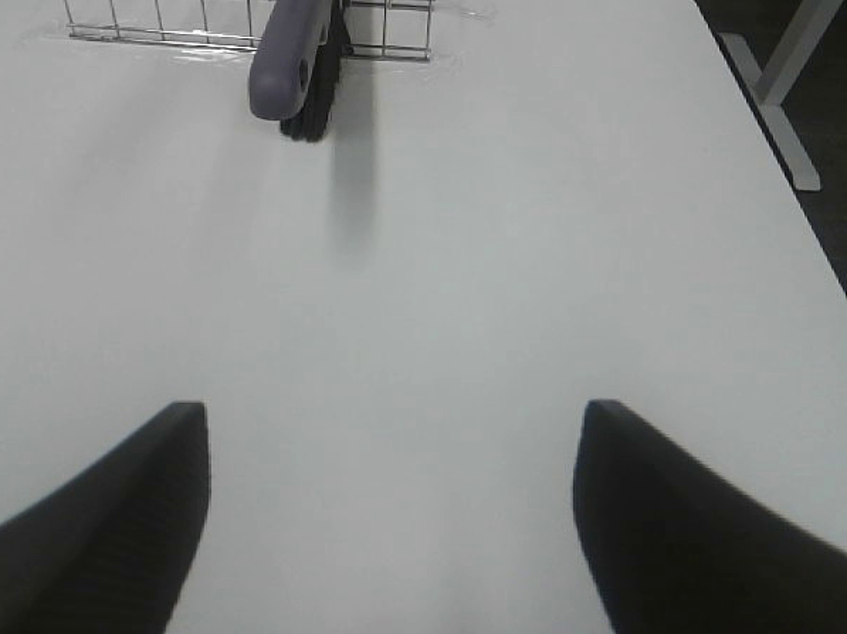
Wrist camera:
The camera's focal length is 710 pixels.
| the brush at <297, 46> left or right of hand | Left. |
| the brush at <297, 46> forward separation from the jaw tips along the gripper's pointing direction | 0.284 meters. |
